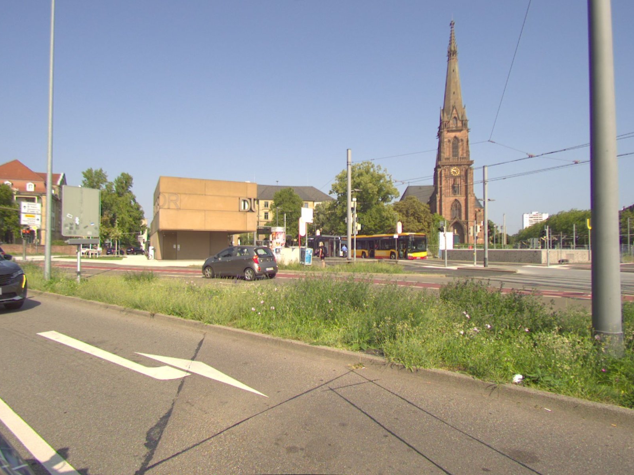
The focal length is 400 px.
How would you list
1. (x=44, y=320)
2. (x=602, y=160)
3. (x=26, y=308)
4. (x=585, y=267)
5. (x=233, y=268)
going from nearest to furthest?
(x=602, y=160) → (x=44, y=320) → (x=26, y=308) → (x=233, y=268) → (x=585, y=267)

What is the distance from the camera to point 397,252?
42.5 meters

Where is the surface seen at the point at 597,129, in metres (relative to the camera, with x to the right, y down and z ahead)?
(3.40, -1.28, 4.93)

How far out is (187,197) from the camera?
36151mm

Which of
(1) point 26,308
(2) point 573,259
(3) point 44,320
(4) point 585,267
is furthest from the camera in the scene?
(2) point 573,259

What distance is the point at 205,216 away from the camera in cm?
3678

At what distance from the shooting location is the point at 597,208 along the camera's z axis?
194 inches

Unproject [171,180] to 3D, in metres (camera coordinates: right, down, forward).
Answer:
(-13.30, -5.08, 35.58)

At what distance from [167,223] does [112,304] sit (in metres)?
28.4

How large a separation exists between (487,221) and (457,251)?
20.5m

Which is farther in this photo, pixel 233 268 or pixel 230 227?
pixel 230 227

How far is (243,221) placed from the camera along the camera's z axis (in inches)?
1506

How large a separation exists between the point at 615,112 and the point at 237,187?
3530 cm

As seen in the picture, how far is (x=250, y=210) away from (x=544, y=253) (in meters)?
28.6

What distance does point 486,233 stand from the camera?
1134 inches

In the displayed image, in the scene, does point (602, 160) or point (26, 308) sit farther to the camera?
point (26, 308)

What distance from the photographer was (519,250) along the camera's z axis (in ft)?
135

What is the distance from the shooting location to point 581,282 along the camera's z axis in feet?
58.0

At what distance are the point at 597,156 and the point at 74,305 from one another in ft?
34.7

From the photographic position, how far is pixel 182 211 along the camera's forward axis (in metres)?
35.9

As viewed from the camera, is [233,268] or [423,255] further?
[423,255]

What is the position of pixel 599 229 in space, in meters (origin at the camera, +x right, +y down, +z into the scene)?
(3.46, -0.09, 5.00)

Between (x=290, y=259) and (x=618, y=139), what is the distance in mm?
19308
